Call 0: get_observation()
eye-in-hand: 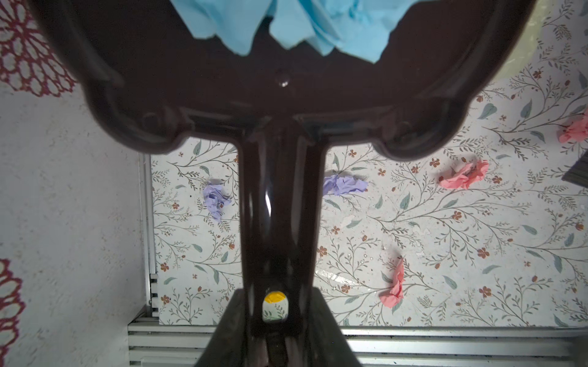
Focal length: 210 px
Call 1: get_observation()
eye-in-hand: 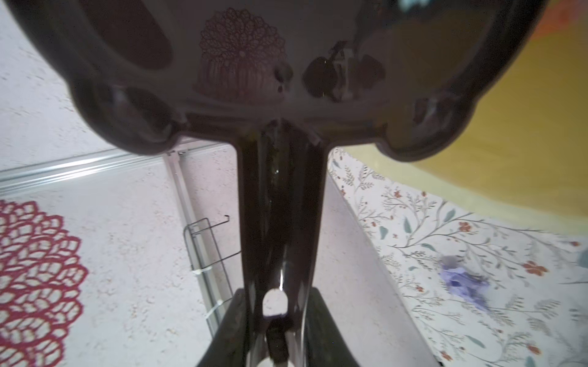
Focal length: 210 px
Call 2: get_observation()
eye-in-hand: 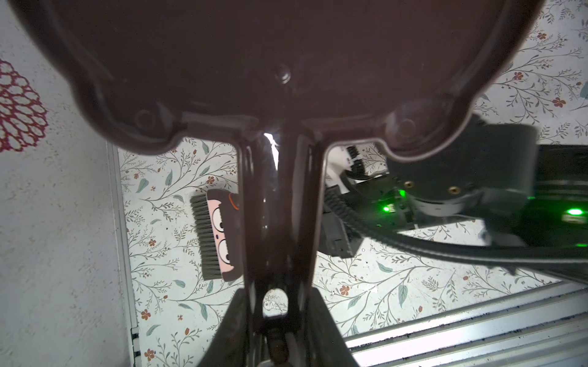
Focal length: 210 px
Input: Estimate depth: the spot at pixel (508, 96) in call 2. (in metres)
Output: Approx. 0.375 m
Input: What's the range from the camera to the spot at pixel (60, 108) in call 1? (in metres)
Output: Approx. 0.344 m
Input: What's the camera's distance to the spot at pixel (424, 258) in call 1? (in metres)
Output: Approx. 0.381 m
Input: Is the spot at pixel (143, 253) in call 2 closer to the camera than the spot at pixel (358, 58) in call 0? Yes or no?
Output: No
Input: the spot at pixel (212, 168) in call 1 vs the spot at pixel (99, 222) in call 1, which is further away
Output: The spot at pixel (212, 168) in call 1
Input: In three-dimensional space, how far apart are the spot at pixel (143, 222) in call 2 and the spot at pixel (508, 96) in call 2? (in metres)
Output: Approx. 0.730 m
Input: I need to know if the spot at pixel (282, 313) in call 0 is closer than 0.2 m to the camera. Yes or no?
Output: Yes
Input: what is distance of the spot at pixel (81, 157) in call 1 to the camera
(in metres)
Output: Approx. 0.433 m
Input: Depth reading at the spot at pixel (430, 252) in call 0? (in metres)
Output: Approx. 0.374 m
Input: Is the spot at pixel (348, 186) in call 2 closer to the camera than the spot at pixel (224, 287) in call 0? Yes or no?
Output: Yes
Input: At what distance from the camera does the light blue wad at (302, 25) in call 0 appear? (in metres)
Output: Approx. 0.061 m
